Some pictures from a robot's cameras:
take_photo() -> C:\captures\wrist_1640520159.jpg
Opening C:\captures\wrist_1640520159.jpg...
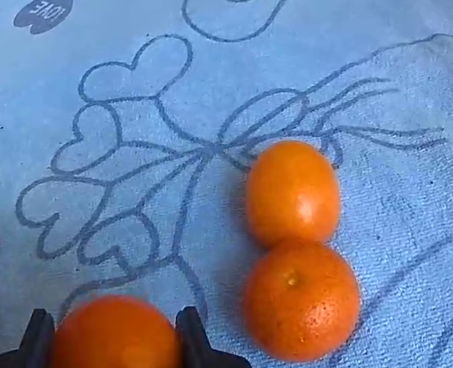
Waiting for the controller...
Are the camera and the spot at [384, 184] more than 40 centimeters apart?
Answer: no
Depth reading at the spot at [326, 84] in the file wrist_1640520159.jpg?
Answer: ~22.8 centimeters
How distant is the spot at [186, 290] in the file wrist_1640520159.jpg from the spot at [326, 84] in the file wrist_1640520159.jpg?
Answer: ~13.7 centimeters
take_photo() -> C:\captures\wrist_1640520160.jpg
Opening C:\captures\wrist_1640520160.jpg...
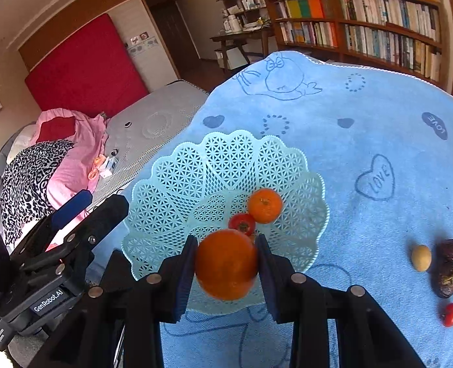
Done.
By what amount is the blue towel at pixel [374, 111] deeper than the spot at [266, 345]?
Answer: ~14.5 centimeters
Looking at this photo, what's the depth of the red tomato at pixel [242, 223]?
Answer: ~20.3 centimeters
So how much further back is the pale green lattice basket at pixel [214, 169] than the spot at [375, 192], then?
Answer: ~7.7 centimeters
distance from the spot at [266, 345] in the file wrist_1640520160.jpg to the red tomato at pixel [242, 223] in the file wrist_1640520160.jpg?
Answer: ~12.6 centimeters
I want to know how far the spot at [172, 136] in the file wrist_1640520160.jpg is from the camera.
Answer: ~117.1 centimeters
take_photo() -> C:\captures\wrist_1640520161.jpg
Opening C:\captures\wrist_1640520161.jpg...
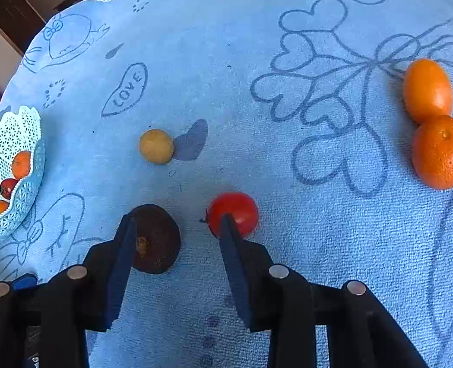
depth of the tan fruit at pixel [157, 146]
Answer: ~18.6 centimeters
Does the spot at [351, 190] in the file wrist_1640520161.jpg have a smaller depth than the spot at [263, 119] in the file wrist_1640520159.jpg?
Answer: yes
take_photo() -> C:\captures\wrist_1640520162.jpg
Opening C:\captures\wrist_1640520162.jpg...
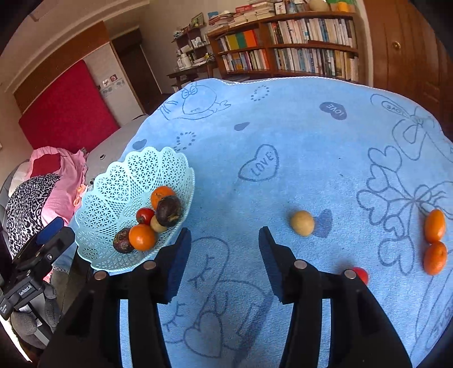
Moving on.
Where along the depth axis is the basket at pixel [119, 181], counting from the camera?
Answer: ~28.5 centimeters
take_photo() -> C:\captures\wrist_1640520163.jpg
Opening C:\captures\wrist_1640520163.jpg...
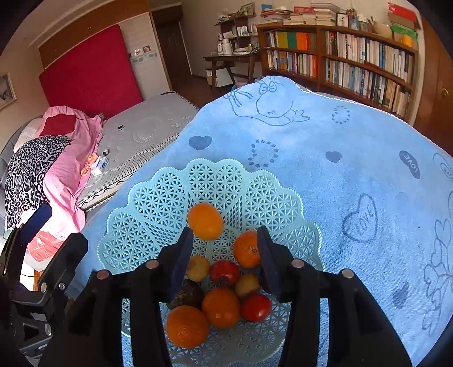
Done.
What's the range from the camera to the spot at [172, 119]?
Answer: ~132.6 centimeters
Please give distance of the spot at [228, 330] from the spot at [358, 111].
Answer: ~50.4 centimeters
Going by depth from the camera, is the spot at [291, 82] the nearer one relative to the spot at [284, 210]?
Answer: no
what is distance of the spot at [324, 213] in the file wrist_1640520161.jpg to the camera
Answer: ~14.1 centimeters
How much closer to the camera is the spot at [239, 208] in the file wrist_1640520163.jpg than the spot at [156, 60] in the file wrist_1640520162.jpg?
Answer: 335.5 centimeters
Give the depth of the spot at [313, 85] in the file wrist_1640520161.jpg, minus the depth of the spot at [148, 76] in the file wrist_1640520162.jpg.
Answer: -418.8 centimeters
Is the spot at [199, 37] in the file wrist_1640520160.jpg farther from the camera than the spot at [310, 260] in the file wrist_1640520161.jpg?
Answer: yes
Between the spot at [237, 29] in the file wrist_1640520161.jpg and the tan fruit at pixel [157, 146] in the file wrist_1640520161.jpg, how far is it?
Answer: ~16.3 centimeters
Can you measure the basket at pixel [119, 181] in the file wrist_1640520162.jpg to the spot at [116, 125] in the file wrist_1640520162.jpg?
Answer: ~326.2 centimeters
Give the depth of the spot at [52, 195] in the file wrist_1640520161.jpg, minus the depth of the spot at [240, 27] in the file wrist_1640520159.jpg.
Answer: -4.1 centimeters
